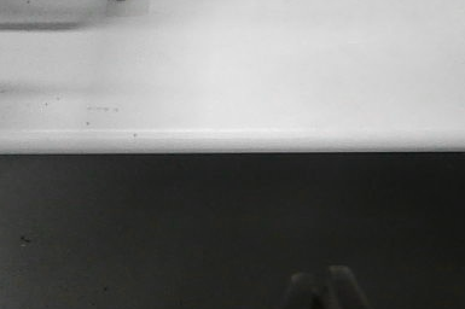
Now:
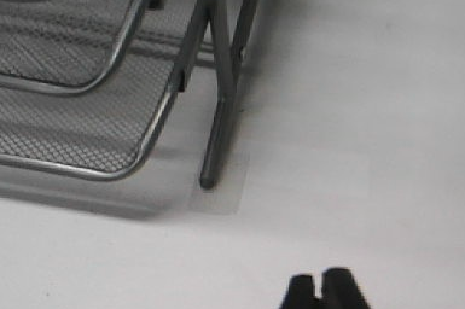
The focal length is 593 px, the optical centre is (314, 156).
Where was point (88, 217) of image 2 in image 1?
[24, 33]
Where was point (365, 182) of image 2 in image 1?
out of view
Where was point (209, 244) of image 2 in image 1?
[129, 38]
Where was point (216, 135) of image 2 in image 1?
out of view
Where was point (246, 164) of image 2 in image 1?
out of view
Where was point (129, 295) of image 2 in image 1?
[70, 82]
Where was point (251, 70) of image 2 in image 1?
out of view
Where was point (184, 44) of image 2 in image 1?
out of view
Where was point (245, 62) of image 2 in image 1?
out of view
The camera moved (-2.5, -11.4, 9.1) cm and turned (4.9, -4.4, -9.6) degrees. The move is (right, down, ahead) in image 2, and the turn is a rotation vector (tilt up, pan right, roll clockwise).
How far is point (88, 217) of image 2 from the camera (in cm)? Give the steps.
Match in image 1: (24, 33)
Lens distortion: small
Without the rotation = (24, 33) rotated by (-4.9, 4.4, 9.6) degrees = (102, 48)
Shift in y = 48 − 217 = -169 px
Pixels from centre = 48 − 156 = -108 px
Depth = (focal length × move down − pixels from centre × move ahead) / shift = (593 × (-11.4) − (-108) × 9.1) / (-169) = (-6760.2 − (-982.8)) / (-169) = -5777.4 / (-169) = 34.2 cm
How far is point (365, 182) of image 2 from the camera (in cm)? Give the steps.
Match in image 1: out of view, so can't triangulate
Depth ≈ 36.1 cm
